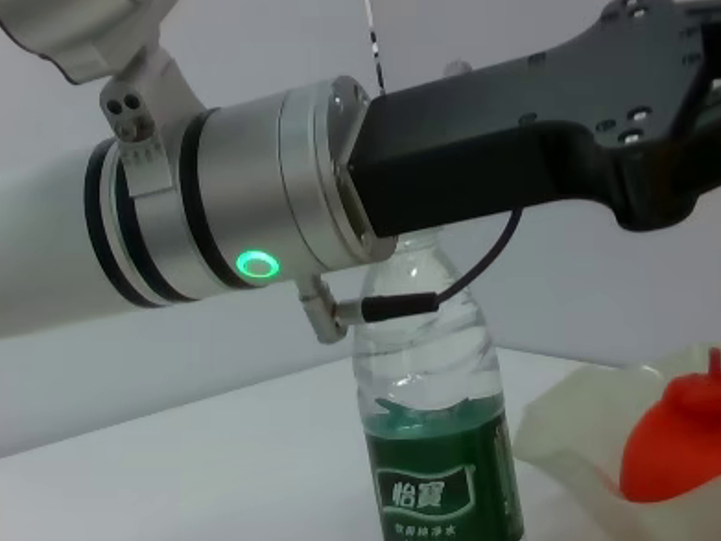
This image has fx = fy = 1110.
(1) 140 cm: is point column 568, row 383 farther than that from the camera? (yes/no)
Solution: No.
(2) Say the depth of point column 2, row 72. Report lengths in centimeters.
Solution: It's about 86.2 cm away.
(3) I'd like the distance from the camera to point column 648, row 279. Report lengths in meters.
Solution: Its depth is about 0.766 m.
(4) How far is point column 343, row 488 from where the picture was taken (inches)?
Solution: Roughly 25.8 in from the viewpoint.
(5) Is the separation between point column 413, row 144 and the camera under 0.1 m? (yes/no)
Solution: No.
